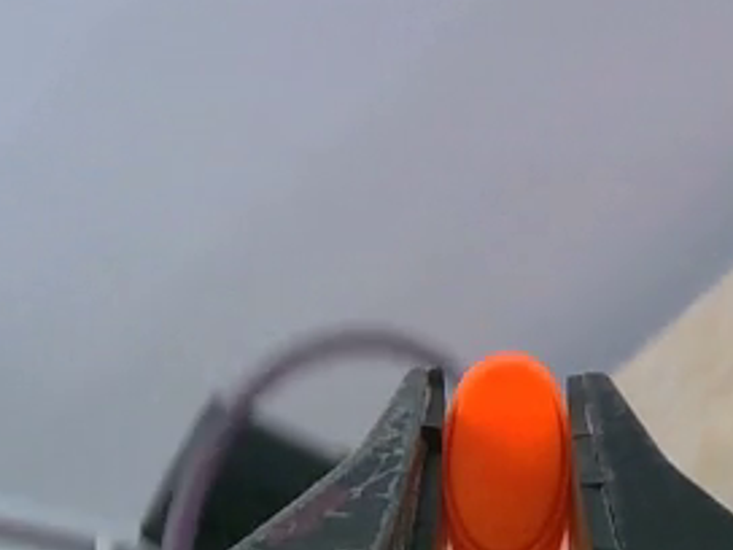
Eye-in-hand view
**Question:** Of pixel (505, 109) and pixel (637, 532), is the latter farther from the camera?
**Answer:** Nope.

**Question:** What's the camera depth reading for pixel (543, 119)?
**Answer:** 82.0 centimeters.

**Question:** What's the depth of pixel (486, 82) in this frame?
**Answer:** 80.9 centimeters.

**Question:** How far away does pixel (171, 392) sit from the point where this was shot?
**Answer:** 92.5 centimeters.

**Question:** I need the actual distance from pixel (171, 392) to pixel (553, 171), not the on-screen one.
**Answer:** 36.9 centimeters.

